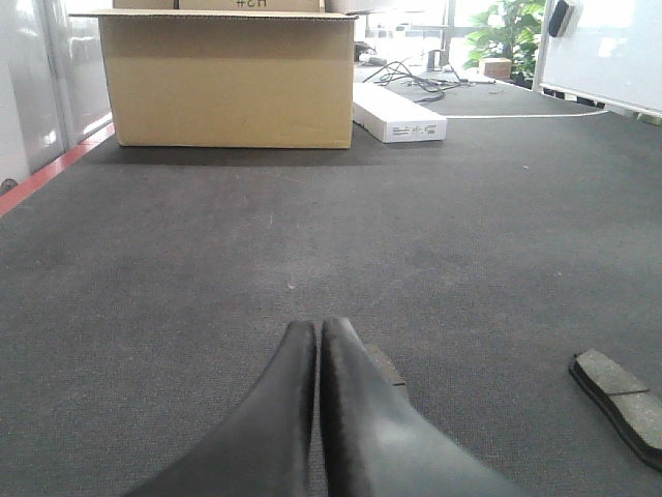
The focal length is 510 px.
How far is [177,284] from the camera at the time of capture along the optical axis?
0.51 m

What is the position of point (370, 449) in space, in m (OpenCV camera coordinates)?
(0.007, 0.030, 0.069)

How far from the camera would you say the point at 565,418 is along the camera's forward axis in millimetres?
344

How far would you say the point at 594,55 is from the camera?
4.994 ft

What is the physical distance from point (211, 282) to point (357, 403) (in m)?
0.45

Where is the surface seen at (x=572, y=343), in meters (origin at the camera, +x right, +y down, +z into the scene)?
(0.210, 0.097, 0.422)

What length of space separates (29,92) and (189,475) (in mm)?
1014

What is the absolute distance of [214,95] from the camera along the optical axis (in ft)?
3.15

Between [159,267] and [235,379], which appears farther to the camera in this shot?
[159,267]

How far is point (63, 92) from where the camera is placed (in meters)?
1.03

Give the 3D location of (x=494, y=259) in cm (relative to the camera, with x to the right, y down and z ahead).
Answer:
(19.6, 3.8, 56.5)

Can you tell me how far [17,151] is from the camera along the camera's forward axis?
0.85 metres

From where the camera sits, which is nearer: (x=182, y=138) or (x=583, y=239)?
(x=583, y=239)

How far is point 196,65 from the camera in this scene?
0.94 m

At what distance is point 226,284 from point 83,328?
13.2 cm

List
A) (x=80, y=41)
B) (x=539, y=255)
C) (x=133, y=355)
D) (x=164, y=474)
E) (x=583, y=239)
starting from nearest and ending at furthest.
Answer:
(x=164, y=474) < (x=133, y=355) < (x=539, y=255) < (x=583, y=239) < (x=80, y=41)

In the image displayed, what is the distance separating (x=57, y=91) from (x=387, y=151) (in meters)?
0.66

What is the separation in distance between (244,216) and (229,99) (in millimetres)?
373

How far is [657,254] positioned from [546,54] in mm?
1403

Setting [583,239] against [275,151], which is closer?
[583,239]

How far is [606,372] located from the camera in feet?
1.22

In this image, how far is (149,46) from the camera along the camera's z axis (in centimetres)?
92.2

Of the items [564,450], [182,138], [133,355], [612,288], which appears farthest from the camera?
[182,138]
